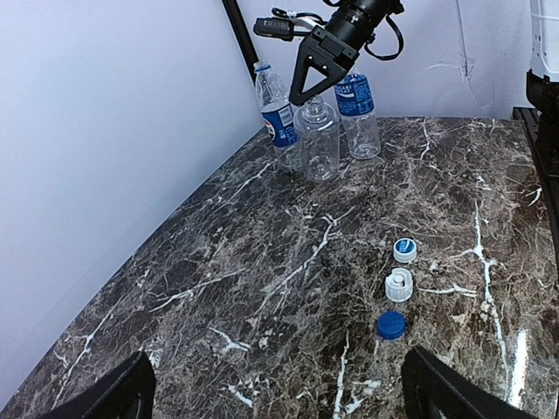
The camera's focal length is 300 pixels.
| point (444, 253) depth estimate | 33.5 cm. |
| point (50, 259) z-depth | 45.2 cm. |
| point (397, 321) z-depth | 28.0 cm. |
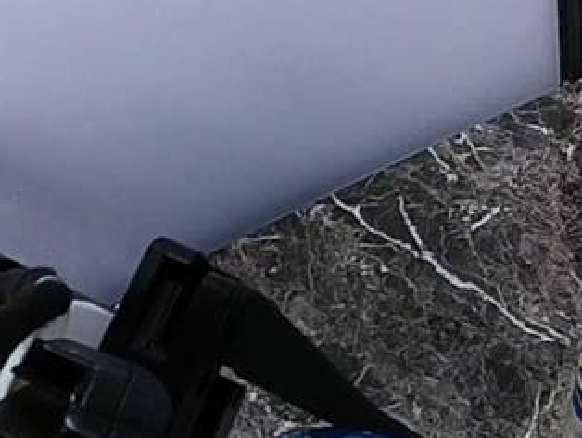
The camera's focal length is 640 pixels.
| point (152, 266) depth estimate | 16.2 cm. |
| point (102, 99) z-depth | 55.7 cm. |
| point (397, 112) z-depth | 69.1 cm. |
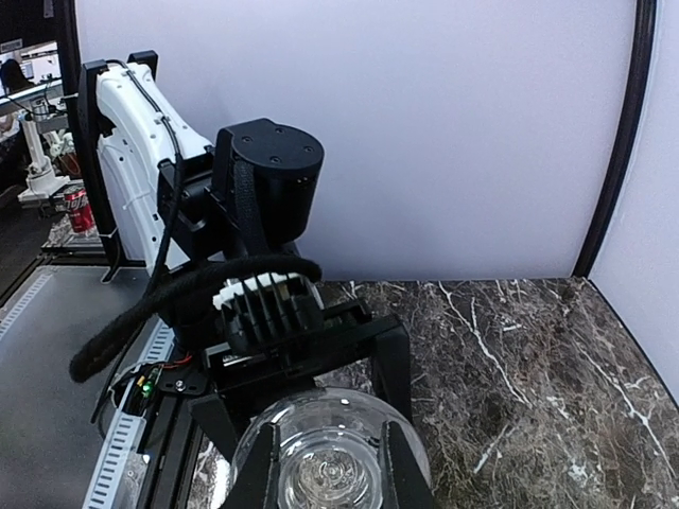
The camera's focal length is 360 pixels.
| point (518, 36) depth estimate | 45.7 cm. |
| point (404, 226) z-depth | 64.0 cm. |
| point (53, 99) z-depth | 58.2 cm. |
